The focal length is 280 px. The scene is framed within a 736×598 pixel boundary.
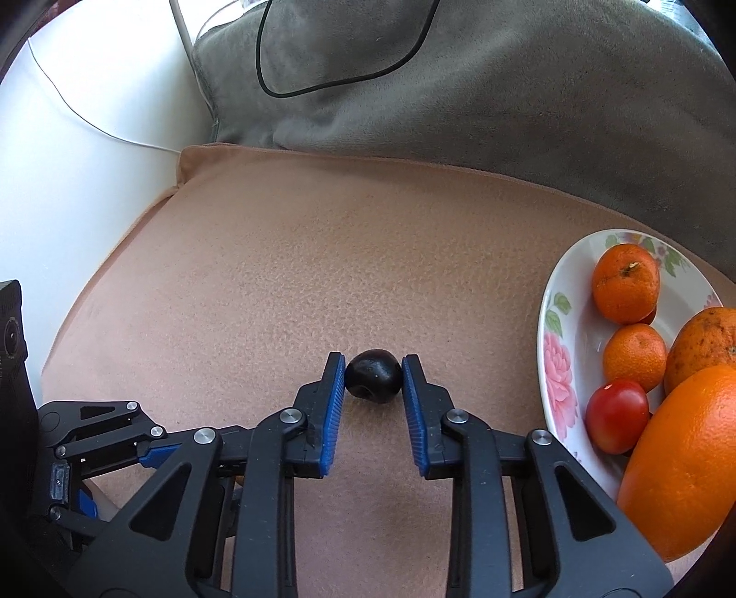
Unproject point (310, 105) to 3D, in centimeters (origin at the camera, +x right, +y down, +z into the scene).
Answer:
(-5.6, -17.7, 22.4)

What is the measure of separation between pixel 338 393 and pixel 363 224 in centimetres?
13.4

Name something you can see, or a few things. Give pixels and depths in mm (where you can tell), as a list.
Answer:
- black cable (355, 80)
- grey cushion (505, 83): 123 mm
- peach fleece blanket (322, 257): 188 mm
- floral china plate (559, 367): 95 mm
- tomato (618, 414)

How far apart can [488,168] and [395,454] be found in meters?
0.201

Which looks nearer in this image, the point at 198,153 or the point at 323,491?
the point at 323,491

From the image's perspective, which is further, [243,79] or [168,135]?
[168,135]

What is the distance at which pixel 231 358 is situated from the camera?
15.3cm

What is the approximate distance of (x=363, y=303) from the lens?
0.161m

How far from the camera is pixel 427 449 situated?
2.68 inches

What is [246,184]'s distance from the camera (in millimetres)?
274

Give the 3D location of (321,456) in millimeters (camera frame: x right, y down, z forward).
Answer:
(-13, 44, 66)

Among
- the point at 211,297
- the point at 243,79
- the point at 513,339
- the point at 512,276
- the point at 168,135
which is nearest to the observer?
the point at 513,339

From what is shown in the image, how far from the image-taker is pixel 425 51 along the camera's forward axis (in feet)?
0.459

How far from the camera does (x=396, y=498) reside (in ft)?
0.320

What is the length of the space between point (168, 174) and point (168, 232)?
0.422ft

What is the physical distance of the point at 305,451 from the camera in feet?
0.219

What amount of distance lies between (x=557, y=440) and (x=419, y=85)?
0.211 meters

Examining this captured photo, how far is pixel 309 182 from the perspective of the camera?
0.249 metres
